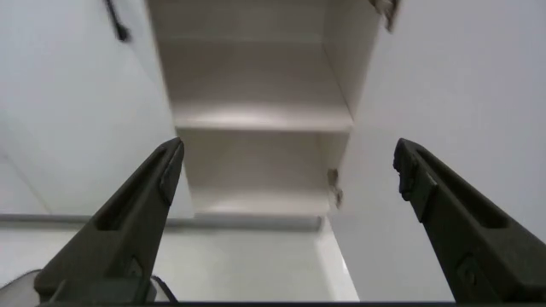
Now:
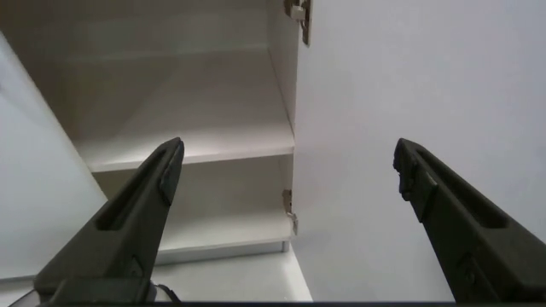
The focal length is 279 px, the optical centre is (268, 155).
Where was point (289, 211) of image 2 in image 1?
[335, 187]
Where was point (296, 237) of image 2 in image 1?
[337, 213]
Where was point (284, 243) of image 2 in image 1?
[321, 219]
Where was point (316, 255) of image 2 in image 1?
[363, 222]
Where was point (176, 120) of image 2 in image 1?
[244, 94]
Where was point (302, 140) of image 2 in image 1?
[364, 120]
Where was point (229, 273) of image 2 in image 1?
[267, 242]
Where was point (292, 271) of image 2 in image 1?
[327, 246]
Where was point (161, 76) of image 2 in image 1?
[226, 56]
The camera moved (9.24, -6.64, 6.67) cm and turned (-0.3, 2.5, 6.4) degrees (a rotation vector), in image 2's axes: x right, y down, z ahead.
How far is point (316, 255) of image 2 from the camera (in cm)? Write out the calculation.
Same point in image 1: (363, 222)
Lens distortion: small
Corrected for the turn = (363, 222) rotated by (0.3, -2.5, -6.4) degrees = (356, 209)
Shift in y = 209 - 255 = -46 px
Pixels from centre = 209 - 155 = 54 px
Depth = (focal length · move down - pixels from centre · move ahead) / shift = (279 · (-6.64) - 54 · 6.67) / (-46) = (-1852.56 - 360.18) / (-46) = -2212.74 / (-46) = 48.1 cm
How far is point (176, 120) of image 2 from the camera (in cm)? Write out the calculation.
Same point in image 1: (244, 94)
Lens distortion: small
Corrected for the turn = (244, 94) rotated by (0.3, -2.5, -6.4) degrees = (225, 96)
Shift in x = 225 - 176 = 49 px
Pixels from centre = 225 - 268 = -43 px
Depth = (focal length · move right - pixels from centre · move ahead) / shift = (279 · 9.24 - (-43) · 6.67) / 49 = (2577.96 - (-286.81)) / 49 = 2864.77 / 49 = 58.5 cm
